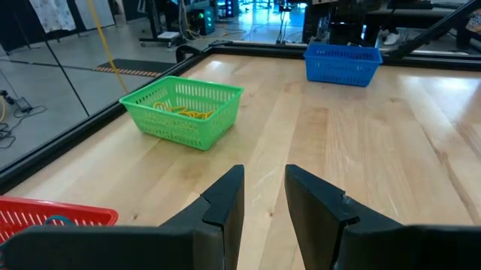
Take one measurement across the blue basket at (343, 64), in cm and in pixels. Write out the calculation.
Physical span ≈ 13.7 cm
Opposite edges: (306, 61), (376, 67)
Apparent span = √((376 - 306)² + (67 - 61)²) = 70 px
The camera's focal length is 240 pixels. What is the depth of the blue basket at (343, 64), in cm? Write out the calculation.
Distance from the camera = focal length × physical span / apparent span = 240 × 13.7 / 70 = 47.0 cm
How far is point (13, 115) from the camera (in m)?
2.365
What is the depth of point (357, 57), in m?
0.569
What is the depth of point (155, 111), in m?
0.320
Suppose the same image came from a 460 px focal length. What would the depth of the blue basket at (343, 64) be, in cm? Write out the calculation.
Distance from the camera = focal length × physical span / apparent span = 460 × 13.7 / 70 = 90.0 cm
